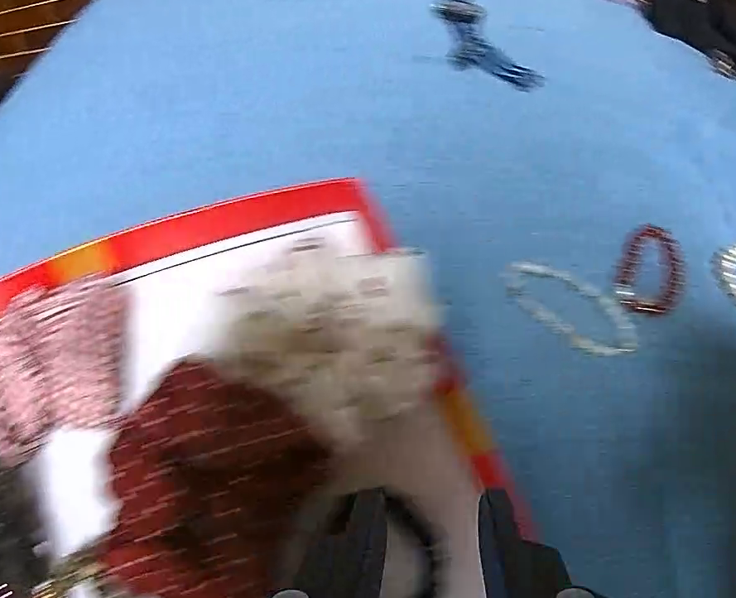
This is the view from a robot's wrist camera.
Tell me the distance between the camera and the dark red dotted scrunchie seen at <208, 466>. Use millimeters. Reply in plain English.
Roughly 151 mm.
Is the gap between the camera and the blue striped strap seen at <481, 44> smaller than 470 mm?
Yes.
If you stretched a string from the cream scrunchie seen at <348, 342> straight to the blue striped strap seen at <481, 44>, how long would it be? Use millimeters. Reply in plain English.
Roughly 305 mm.
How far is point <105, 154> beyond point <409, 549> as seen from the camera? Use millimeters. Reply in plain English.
by 120 mm
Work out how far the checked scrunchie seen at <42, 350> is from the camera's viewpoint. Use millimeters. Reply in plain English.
I'd estimate 174 mm.
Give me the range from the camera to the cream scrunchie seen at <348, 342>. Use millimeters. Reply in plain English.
Roughly 178 mm from the viewpoint.
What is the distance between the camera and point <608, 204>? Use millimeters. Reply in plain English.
Around 291 mm.
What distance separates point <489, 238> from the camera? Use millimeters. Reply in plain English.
Somewhere near 265 mm.
